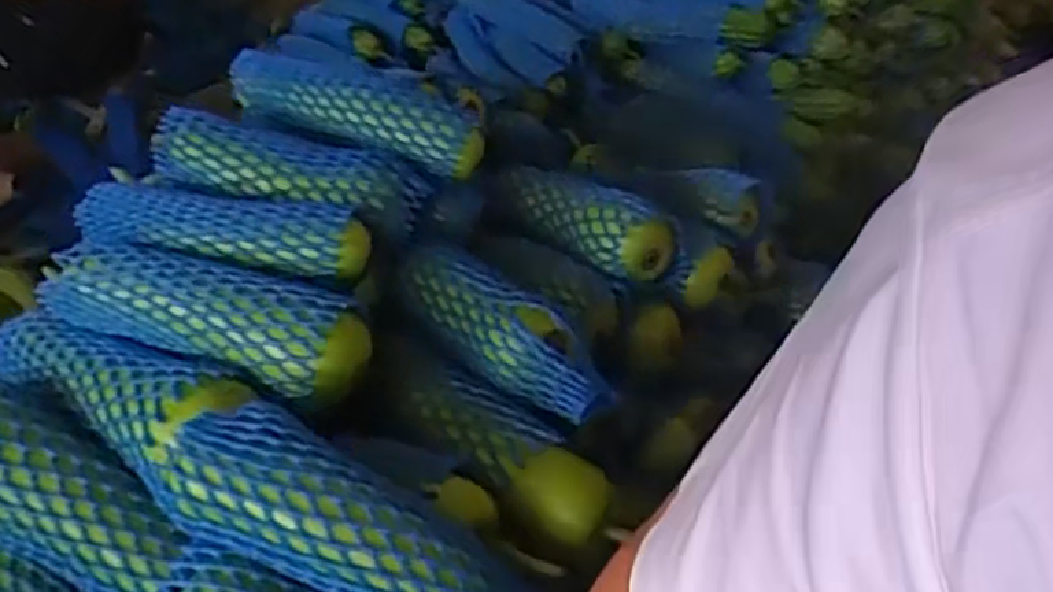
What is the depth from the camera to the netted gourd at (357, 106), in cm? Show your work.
Edge pixels: (230, 66), (484, 149)
Real span across the view: about 23.2 cm
Apparent span = sqrt((484 - 230)^2 + (149 - 66)^2) = 267 px
Focal length: about 900 px
Depth = focal length * real span / apparent span = 900 * 23.2 / 267 = 78.2 cm
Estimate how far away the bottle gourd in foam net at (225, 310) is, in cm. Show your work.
Edge pixels: (54, 259), (367, 363)
Real span across the view: about 23.1 cm
Apparent span = sqrt((367 - 54)^2 + (363 - 259)^2) = 330 px
Depth = focal length * real span / apparent span = 900 * 23.1 / 330 = 63.0 cm
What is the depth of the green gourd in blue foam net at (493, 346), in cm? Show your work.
Edge pixels: (402, 261), (611, 401)
Real span across the view: about 18.9 cm
Apparent span = sqrt((611 - 402)^2 + (401 - 261)^2) = 252 px
Depth = focal length * real span / apparent span = 900 * 18.9 / 252 = 67.5 cm
